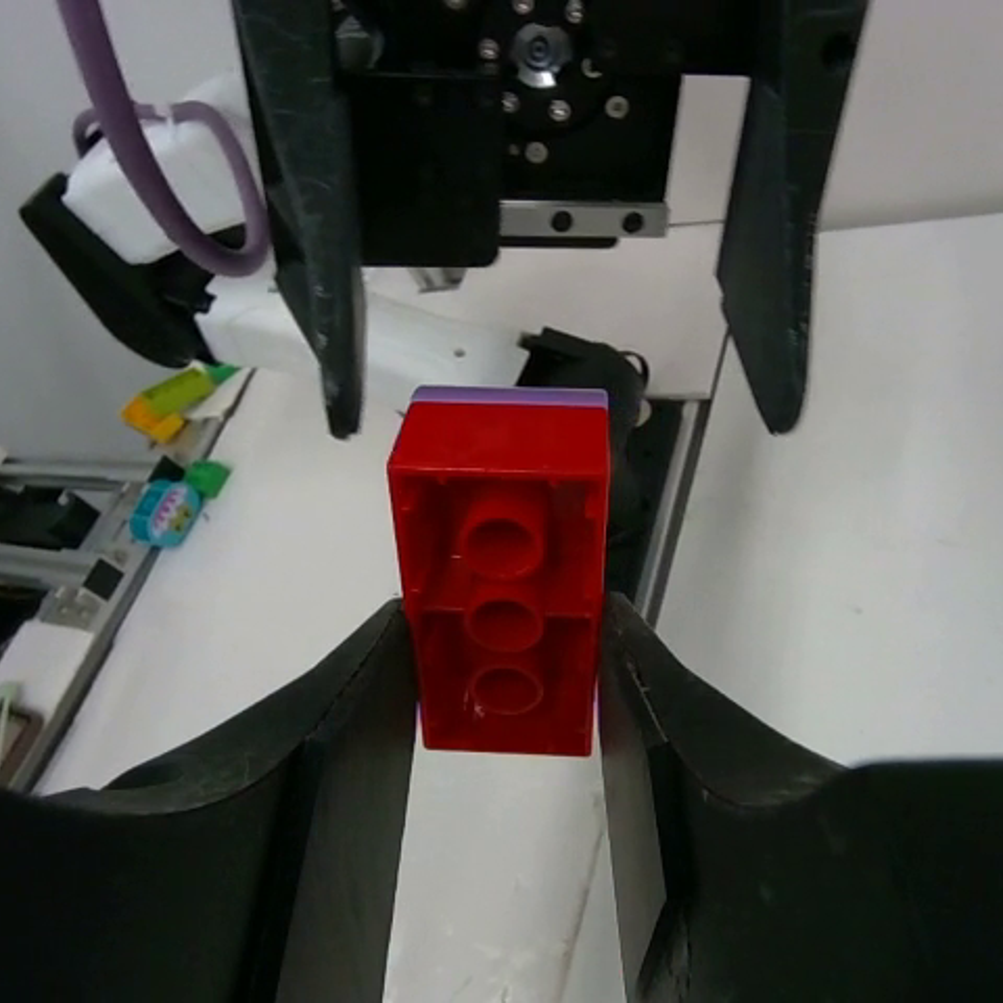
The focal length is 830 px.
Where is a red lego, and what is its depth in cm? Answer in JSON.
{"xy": [500, 471], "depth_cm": 11.7}
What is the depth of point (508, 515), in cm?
12.0
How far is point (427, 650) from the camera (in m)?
0.136
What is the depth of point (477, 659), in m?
0.138
